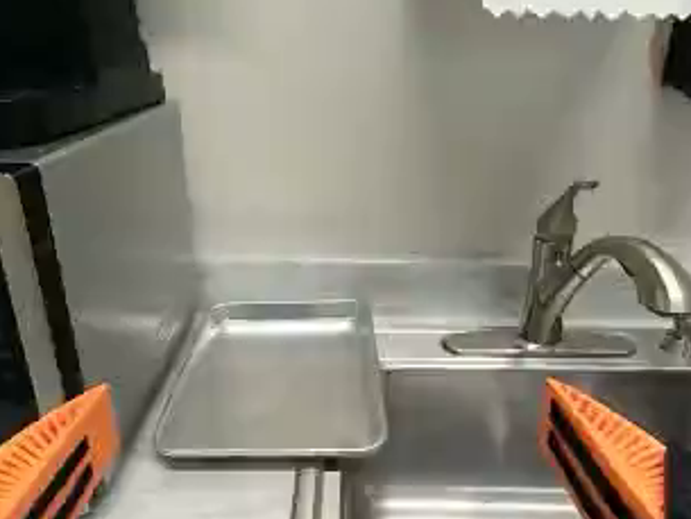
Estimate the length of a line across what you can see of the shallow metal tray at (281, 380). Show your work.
Real span ≈ 24.4 cm
Opposite edges: (177, 380), (379, 380)
Apparent span = 379 − 177 = 202 px
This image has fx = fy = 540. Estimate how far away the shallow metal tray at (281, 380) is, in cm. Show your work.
Depth = focal length × real span / apparent span = 540 × 24.4 / 202 = 65.2 cm
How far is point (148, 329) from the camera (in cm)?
57.7
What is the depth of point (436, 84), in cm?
71.5
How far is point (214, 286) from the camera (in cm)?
81.7
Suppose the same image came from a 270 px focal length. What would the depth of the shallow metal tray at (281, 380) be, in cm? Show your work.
Depth = focal length × real span / apparent span = 270 × 24.4 / 202 = 32.6 cm
